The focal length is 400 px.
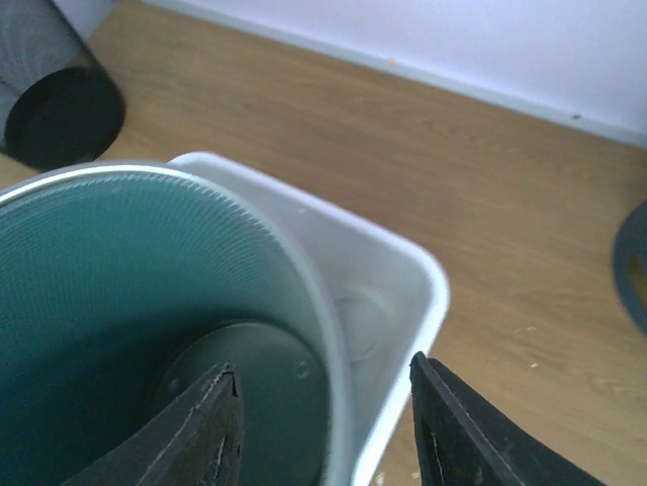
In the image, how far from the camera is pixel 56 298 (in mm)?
244

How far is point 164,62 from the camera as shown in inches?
25.04

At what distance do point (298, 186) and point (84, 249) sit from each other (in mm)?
326

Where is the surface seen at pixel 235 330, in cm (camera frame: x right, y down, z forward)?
(-9.1, 8.6, 39.9)

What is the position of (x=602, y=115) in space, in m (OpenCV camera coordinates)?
(0.359, -0.167, 0.507)

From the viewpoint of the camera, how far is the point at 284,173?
0.539 metres

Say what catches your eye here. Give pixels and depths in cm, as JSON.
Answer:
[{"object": "black bin", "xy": [56, 101], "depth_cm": 61.4}]

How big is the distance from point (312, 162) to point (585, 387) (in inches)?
16.17

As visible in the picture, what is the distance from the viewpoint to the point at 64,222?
0.706 ft

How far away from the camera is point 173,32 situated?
657 millimetres

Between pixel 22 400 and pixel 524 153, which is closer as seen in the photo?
pixel 22 400

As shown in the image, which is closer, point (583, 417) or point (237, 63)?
point (583, 417)

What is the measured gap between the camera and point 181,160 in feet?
1.205

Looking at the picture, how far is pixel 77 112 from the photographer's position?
60.1 cm

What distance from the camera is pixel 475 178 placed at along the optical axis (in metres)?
0.504

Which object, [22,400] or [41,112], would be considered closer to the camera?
[22,400]

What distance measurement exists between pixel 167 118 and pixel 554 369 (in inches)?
23.94

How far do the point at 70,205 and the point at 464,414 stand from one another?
0.220 metres
